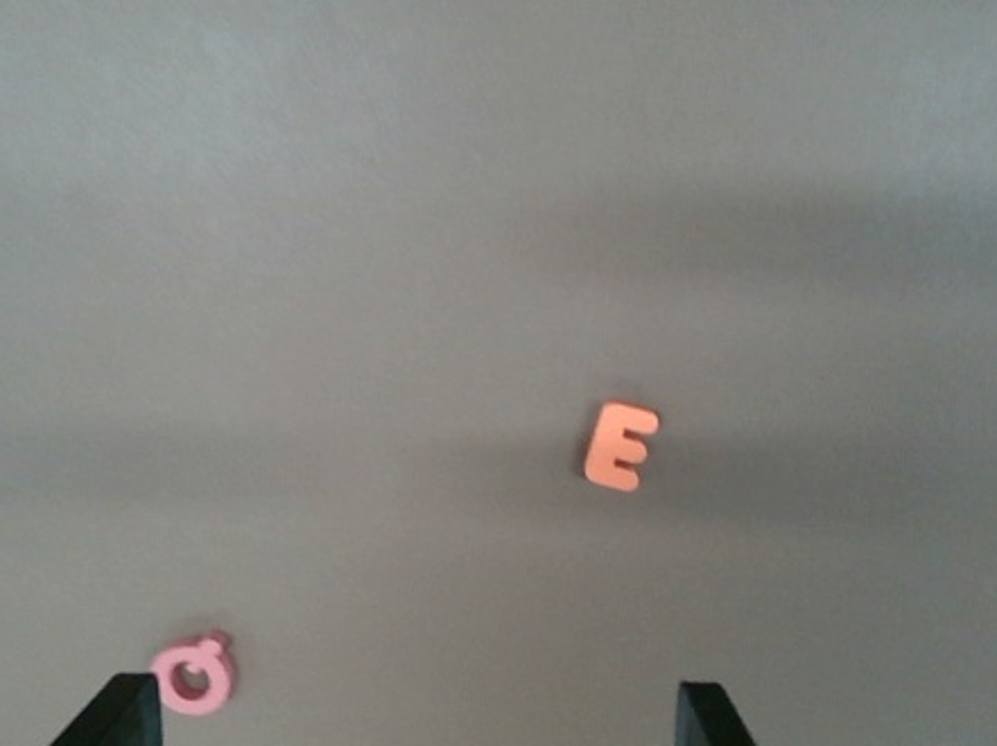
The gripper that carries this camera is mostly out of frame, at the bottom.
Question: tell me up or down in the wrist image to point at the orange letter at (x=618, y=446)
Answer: up

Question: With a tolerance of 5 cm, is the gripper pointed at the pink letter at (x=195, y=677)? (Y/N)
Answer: N

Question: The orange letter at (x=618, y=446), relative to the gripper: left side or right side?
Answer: right

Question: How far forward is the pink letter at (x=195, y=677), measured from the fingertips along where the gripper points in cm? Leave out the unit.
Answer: 19.9

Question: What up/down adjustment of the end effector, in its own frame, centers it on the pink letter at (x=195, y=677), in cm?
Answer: down: 7.6

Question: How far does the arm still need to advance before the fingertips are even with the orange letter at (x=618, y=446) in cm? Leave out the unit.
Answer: 16.3

